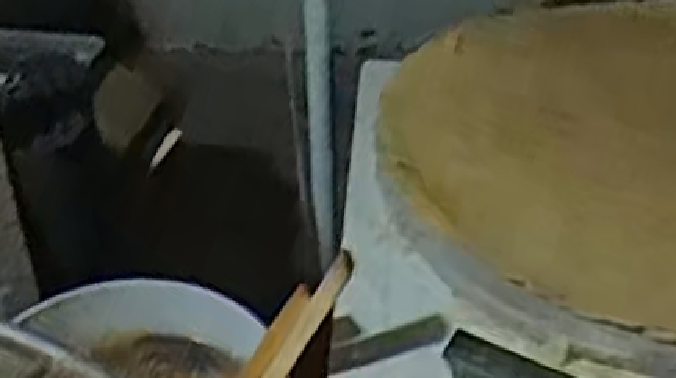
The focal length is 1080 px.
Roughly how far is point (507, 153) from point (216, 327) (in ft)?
1.241

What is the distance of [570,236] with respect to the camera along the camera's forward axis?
110.2cm

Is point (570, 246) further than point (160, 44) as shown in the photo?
No

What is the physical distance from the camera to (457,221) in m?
1.129

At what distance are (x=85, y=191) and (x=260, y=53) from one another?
1531 millimetres

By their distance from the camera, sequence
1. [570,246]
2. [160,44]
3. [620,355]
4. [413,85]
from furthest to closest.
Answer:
[160,44], [413,85], [570,246], [620,355]

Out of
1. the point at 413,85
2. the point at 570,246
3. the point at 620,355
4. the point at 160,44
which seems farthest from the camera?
the point at 160,44

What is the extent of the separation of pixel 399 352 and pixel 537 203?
24.9cm

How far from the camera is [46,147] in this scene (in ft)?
3.709

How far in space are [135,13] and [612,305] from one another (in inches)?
78.92

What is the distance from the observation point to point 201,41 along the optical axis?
2.818 m

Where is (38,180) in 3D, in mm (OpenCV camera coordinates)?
(-321, -9, 1142)

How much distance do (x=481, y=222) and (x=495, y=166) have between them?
8.4 centimetres

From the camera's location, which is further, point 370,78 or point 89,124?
point 370,78

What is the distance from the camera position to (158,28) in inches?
113.70

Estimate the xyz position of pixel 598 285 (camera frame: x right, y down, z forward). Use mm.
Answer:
(261, 96, 1107)

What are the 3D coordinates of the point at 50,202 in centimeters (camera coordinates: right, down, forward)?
(-31.3, 1.5, 116.2)

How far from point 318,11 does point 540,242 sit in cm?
47.1

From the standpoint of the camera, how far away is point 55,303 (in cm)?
101.8

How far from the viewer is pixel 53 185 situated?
1.152 m

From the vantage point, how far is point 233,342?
3.377 feet

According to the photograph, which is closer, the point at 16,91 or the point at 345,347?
the point at 345,347

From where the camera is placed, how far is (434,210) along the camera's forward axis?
1.135m
